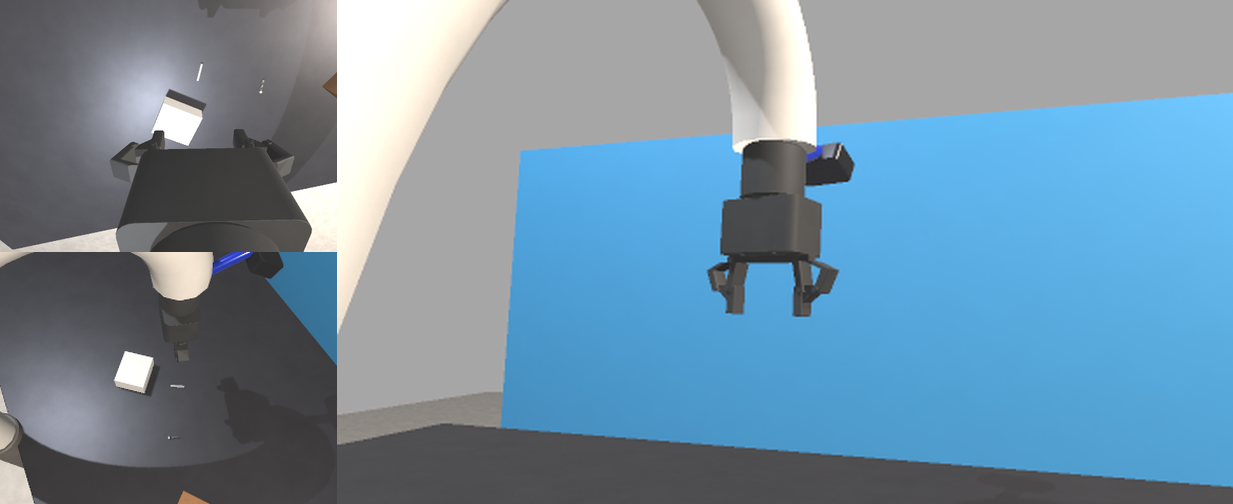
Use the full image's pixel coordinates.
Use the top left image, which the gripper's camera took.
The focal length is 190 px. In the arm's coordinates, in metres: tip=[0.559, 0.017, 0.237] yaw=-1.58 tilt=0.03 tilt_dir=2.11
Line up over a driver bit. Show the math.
Driver bit: at (199, 71)
Spot straight below the gripper: (195, 75)
Error right in the picture ≈ 0.008 m
Error up in the picture ≈ 0.009 m
Picture right, in the arm's axes = (cos(yaw), sin(yaw)) = (cos(-1.58), sin(-1.58)) = (-0.009, -1.000)
Picture up, in the arm's axes = (-sin(yaw), cos(yaw)) = (1.000, -0.009)
Move = error right × picture right + error up × picture up = 0.008 × (-0.009, -1.000) + 0.009 × (1.000, -0.009) = (0.009, -0.008) m
New position = tip + move = (0.559, 0.017) + (0.009, -0.008) = (0.568, 0.009) m
Length of the move = √(0.009² + (-0.008)²) = 0.012 m
Lined up already (within 0.02 m)? 0.012 < 0.02, so yes
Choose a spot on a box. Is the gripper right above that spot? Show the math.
Box: at (177, 121)
Spot straight below the gripper: (195, 75)
Error right in the picture ≈ -0.032 m
Error up in the picture ≈ -0.074 m
Picture right, in the arm's axes = (cos(yaw), sin(yaw)) = (cos(-1.58), sin(-1.58)) = (-0.009, -1.000)
Picture up, in the arm's axes = (-sin(yaw), cos(yaw)) = (1.000, -0.009)
Move = error right × picture right + error up × picture up = -0.032 × (-0.009, -1.000) + (-0.074) × (1.000, -0.009) = (-0.074, 0.033) m
New position = tip + move = (0.559, 0.017) + (-0.074, 0.033) = (0.485, 0.050) m
Length of the move = √((-0.074)² + 0.033²) = 0.081 m
Lined up (within 0.02 m)? 0.081 ≥ 0.02, so no
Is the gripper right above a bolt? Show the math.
Bolt: at (261, 86)
Spot straight below the gripper: (195, 75)
Error right in the picture ≈ 0.121 m
Error up in the picture ≈ -0.020 m
Picture right, in the arm's axes = (cos(yaw), sin(yaw)) = (cos(-1.58), sin(-1.58)) = (-0.009, -1.000)
Picture up, in the arm's axes = (-sin(yaw), cos(yaw)) = (1.000, -0.009)
Move = error right × picture right + error up × picture up = 0.121 × (-0.009, -1.000) + (-0.020) × (1.000, -0.009) = (-0.021, -0.121) m
New position = tip + move = (0.559, 0.017) + (-0.021, -0.121) = (0.538, -0.104) m
Length of the move = √((-0.021)² + (-0.121)²) = 0.123 m
Lined up (within 0.02 m)? 0.123 ≥ 0.02, so no
